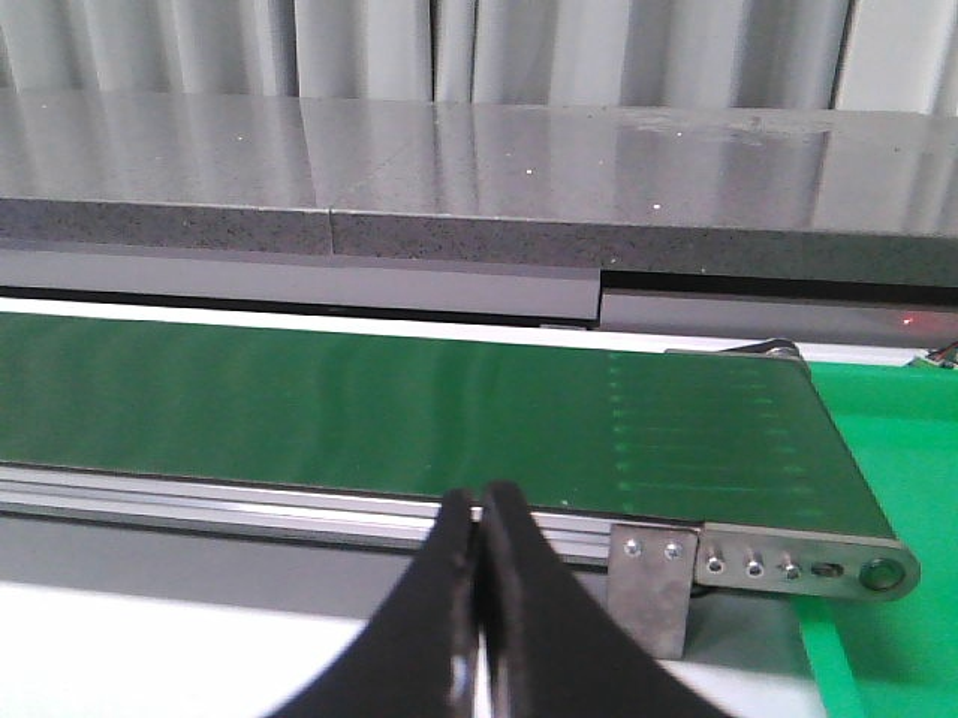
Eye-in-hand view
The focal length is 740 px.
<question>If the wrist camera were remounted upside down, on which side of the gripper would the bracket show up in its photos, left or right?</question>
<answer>left</answer>
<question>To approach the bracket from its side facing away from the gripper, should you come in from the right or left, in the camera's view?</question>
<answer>right</answer>
